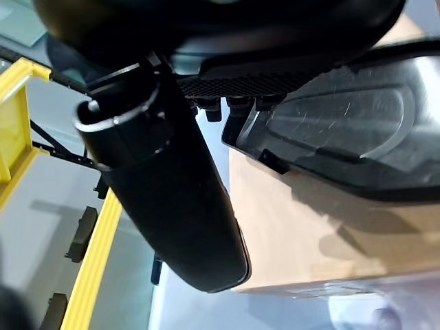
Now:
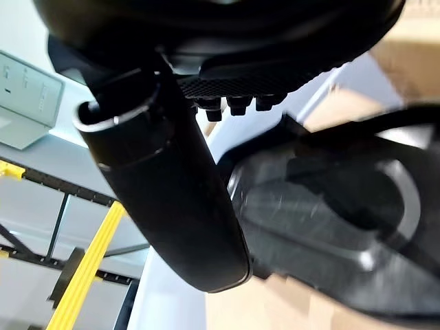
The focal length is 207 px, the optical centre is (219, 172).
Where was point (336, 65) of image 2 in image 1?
on the gripper
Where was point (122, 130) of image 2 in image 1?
on the gripper
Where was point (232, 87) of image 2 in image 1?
on the gripper
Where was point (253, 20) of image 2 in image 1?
on the gripper
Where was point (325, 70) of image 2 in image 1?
on the gripper
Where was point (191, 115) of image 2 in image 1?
on the gripper
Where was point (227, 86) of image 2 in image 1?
on the gripper
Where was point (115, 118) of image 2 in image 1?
on the gripper
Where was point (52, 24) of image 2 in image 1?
on the gripper
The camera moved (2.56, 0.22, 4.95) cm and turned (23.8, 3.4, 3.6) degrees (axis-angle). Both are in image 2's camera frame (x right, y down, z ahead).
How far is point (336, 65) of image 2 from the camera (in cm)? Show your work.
In image 1: it moves with the camera, so can't triangulate
Estimated depth ≈ 5.6 cm
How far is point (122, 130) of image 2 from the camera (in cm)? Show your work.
In image 1: it moves with the camera, so can't triangulate
Estimated depth ≈ 4.9 cm
